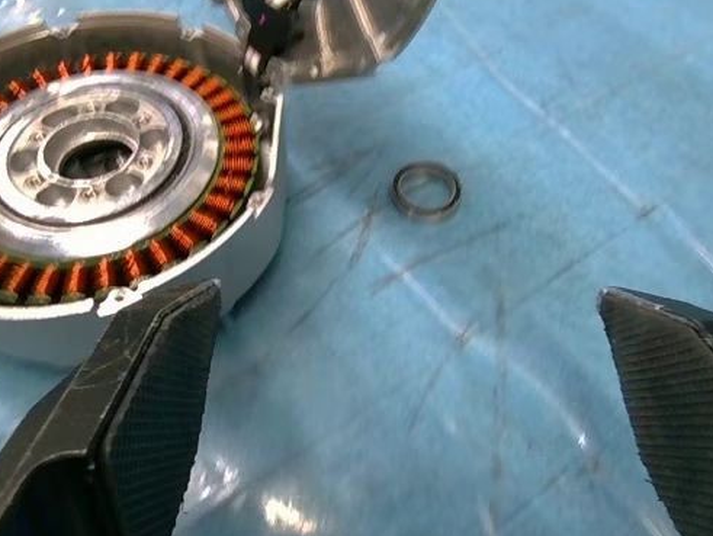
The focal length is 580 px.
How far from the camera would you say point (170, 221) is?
0.12 metres

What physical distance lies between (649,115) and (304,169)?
119 mm

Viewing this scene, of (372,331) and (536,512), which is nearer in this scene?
(536,512)

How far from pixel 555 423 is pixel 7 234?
0.13 meters

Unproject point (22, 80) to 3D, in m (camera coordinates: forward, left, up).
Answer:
(0.147, 0.089, 0.050)

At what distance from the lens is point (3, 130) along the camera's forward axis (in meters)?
0.14

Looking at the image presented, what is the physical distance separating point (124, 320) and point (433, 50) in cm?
16.5

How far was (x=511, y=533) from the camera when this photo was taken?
11.9cm

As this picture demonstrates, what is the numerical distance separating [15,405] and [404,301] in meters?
0.10

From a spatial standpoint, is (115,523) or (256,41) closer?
(115,523)

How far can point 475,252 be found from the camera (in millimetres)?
159

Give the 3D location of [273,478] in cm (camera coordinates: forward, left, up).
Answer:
(12.4, 1.8, -4.5)

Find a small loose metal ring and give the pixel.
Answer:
[426,191]

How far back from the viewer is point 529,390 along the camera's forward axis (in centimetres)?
13.7

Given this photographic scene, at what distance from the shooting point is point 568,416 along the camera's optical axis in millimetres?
133

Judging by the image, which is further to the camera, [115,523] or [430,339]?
[430,339]

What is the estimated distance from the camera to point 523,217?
0.546 ft

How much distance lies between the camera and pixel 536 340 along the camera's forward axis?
14.4 cm
